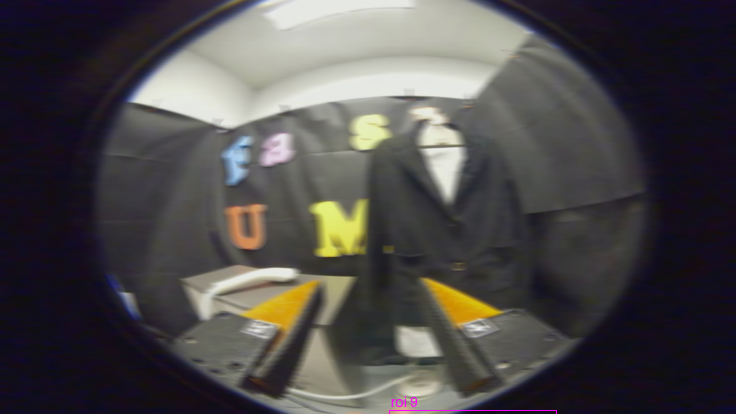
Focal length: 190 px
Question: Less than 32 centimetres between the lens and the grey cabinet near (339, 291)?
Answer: No

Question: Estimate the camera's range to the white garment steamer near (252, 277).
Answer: Maybe 39.6 centimetres.

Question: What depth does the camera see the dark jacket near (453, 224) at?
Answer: Roughly 40.6 centimetres.

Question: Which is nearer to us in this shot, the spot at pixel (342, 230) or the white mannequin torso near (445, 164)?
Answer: The white mannequin torso near (445, 164).

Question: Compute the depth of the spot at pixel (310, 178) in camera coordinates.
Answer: Approximately 88.5 centimetres.

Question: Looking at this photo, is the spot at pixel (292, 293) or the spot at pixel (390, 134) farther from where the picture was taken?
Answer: That would be the spot at pixel (390, 134).

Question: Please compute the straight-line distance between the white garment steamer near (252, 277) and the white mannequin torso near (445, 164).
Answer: About 62.5 centimetres.

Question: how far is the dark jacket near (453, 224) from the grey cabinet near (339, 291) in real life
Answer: approx 36.4 centimetres

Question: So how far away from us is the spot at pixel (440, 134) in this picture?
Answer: Its depth is about 46.8 centimetres.

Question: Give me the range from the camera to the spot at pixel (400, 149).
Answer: That's 47.2 centimetres.

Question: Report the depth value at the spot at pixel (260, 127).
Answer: Around 92.0 centimetres.

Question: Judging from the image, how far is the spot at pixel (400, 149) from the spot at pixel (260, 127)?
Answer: Roughly 101.2 centimetres in a straight line.

